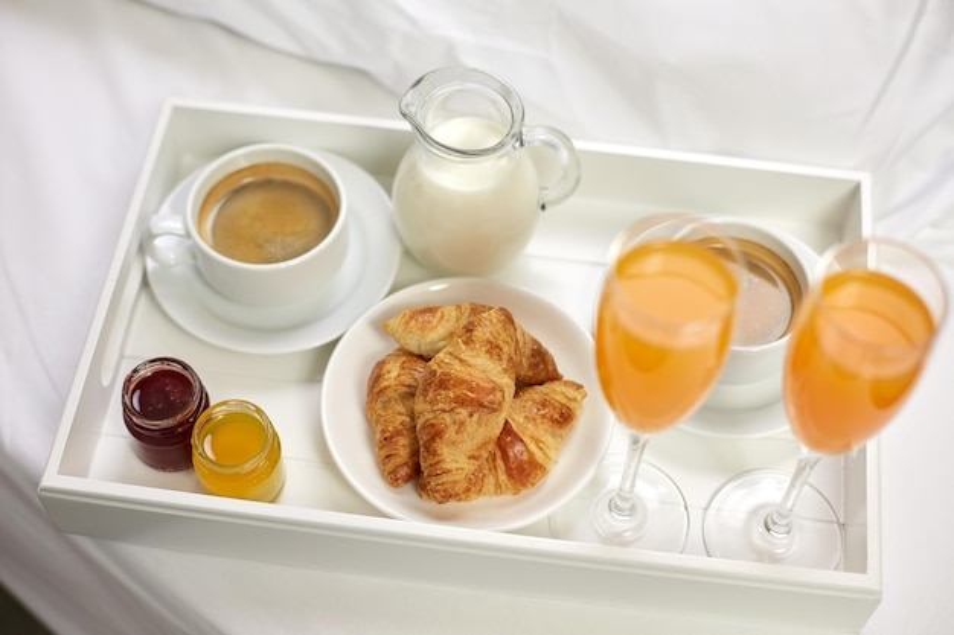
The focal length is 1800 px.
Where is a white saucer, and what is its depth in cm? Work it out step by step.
Location: (361, 434)
Opposite edges: (322, 401), (611, 416)
Apparent size = sqrt((611 - 322)^2 + (416 - 401)^2) = 289 px
Actual size ≈ 16.7 cm
Distance = focal length * actual size / apparent size = 1800 * 16.7 / 289 = 104.0 cm
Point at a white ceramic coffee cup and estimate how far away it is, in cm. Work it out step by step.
Location: (252, 274)
Opposite edges: (150, 233), (348, 239)
Apparent size = sqrt((348 - 150)^2 + (239 - 233)^2) = 198 px
Actual size ≈ 11.8 cm
Distance = focal length * actual size / apparent size = 1800 * 11.8 / 198 = 107.3 cm
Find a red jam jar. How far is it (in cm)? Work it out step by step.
Location: (163, 411)
Opposite edges: (162, 358), (165, 471)
Apparent size = sqrt((165 - 162)^2 + (471 - 358)^2) = 113 px
Actual size ≈ 6.4 cm
Distance = focal length * actual size / apparent size = 1800 * 6.4 / 113 = 101.9 cm
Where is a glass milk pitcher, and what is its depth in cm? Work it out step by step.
Location: (474, 172)
Opposite edges: (473, 273), (477, 70)
Apparent size = sqrt((477 - 473)^2 + (273 - 70)^2) = 203 px
Actual size ≈ 12.0 cm
Distance = focal length * actual size / apparent size = 1800 * 12.0 / 203 = 106.4 cm
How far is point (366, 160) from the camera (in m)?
1.16
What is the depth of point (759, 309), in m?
1.05
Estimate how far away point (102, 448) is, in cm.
103.8
